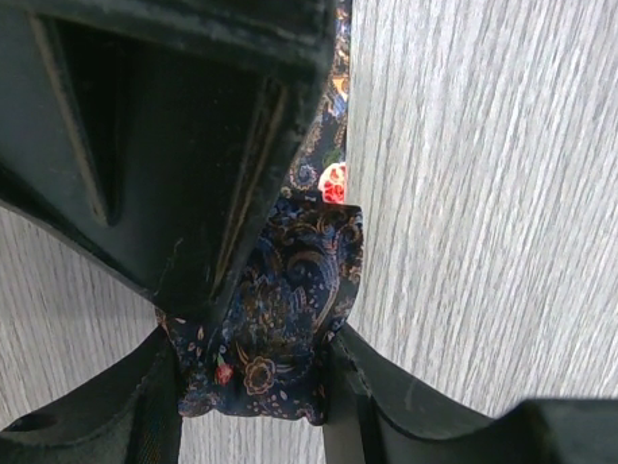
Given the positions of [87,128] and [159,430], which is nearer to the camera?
[87,128]

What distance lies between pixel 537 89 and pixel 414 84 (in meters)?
0.03

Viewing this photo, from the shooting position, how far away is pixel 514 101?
0.14 metres

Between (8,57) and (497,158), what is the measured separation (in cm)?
11.7

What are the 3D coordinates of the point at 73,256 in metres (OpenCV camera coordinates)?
(-0.063, 0.007, 0.137)

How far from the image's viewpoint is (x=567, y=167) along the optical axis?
14.5cm

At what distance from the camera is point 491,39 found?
5.00 inches

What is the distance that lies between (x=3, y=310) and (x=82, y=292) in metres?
0.02

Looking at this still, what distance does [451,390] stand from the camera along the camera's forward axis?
178mm

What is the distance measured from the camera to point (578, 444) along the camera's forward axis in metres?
0.03

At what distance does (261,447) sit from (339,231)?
0.332 ft

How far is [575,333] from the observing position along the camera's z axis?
17.3cm

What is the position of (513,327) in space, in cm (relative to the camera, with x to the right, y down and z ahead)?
(6.3, 3.0, 16.8)

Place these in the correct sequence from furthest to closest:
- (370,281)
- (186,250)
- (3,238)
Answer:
(370,281) > (3,238) > (186,250)

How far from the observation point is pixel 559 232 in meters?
0.15

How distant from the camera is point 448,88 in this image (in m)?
0.13

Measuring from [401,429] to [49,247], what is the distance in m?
0.11

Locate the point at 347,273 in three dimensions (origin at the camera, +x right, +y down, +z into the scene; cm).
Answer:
(0.8, 0.9, 11.4)

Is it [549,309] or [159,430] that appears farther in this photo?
[549,309]

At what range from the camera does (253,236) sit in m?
0.08

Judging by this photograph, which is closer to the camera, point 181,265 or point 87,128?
point 87,128

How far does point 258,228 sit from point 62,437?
3.7 centimetres

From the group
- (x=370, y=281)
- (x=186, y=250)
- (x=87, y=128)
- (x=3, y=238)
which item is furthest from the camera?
(x=370, y=281)
